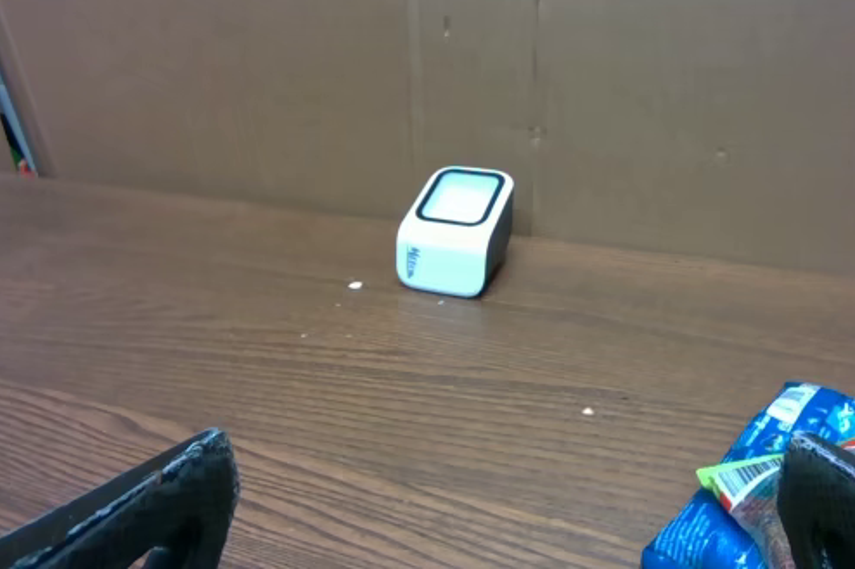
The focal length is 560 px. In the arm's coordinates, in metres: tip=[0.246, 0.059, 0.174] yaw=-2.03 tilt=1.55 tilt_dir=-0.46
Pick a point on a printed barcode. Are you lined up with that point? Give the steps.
Printed barcode: pixel (753, 473)
Going straight down, the gripper lands: below the picture
Offset right in the picture: about 0.124 m
Offset up in the picture: about 0.132 m
Picture right, in the arm's axes = (cos(yaw), sin(yaw)) = (cos(-2.03), sin(-2.03)) = (-0.443, -0.896)
Picture up, in the arm's axes = (-sin(yaw), cos(yaw)) = (0.896, -0.443)
Move = offset right * picture right + offset up * picture up = 0.124 * (-0.443, -0.896) + 0.132 * (0.896, -0.443) = (0.063, -0.170) m
Target = tip + move = (0.246, 0.059) + (0.063, -0.170) = (0.309, -0.111) m
Length of the move = sqrt(0.063^2 + (-0.170)^2) = 0.181 m
Lined up (within 0.02 m)? 0.181 >= 0.02, so no
